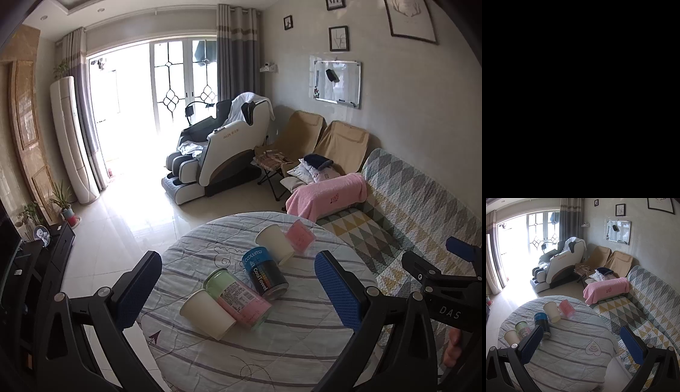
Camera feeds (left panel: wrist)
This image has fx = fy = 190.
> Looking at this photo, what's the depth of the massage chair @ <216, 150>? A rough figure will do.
Seen from the camera, the massage chair @ <216, 150> lies at a depth of 175 centimetres.
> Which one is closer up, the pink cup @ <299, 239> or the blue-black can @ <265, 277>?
Looking at the pink cup @ <299, 239> and the blue-black can @ <265, 277>, what sits nearer the lens is the blue-black can.
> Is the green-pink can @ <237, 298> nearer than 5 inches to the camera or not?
No
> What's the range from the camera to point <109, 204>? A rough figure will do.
In camera coordinates, point <109, 204> has a depth of 195 centimetres.
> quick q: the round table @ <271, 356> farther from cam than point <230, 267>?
No
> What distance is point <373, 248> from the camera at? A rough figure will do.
The distance from the camera to point <373, 248> is 86 centimetres.
